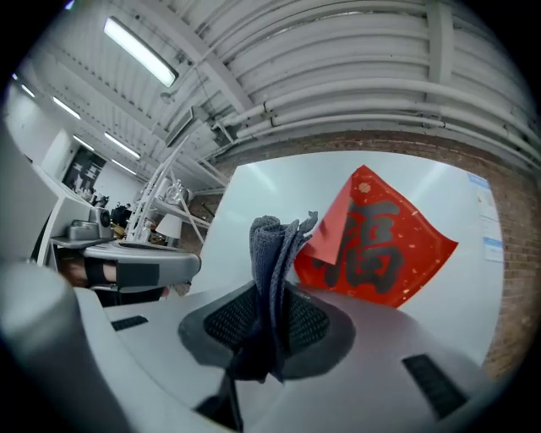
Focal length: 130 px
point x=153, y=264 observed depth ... 7.9 cm
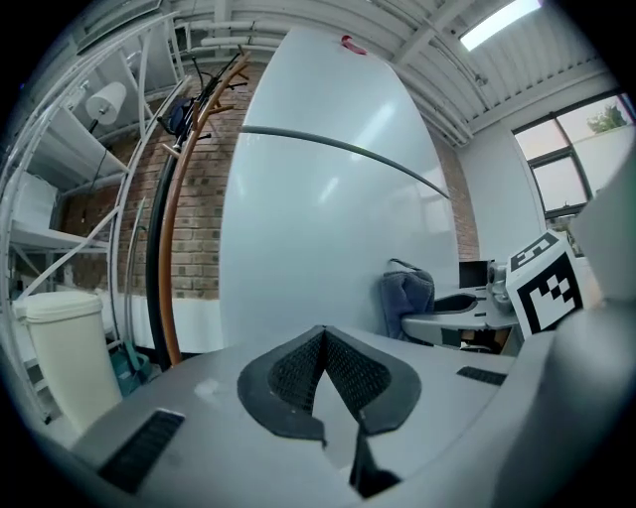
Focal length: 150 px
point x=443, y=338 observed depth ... 11.5 cm
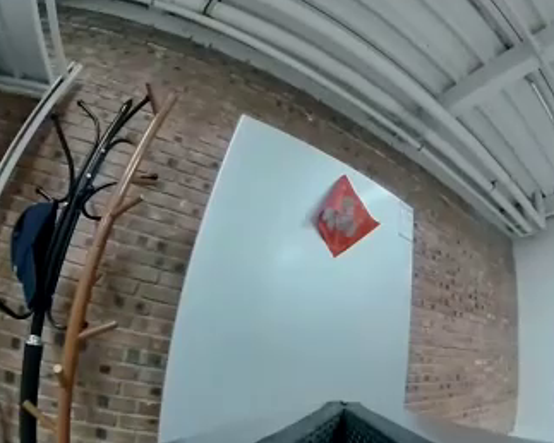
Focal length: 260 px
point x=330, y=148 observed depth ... 150.7 cm
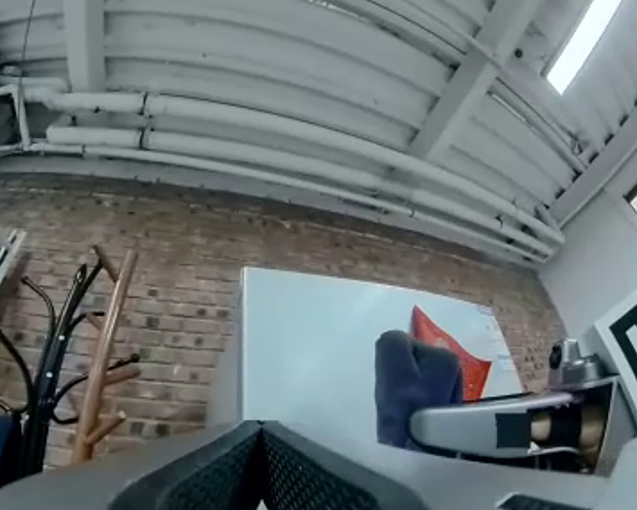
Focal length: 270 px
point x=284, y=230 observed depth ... 135.8 cm
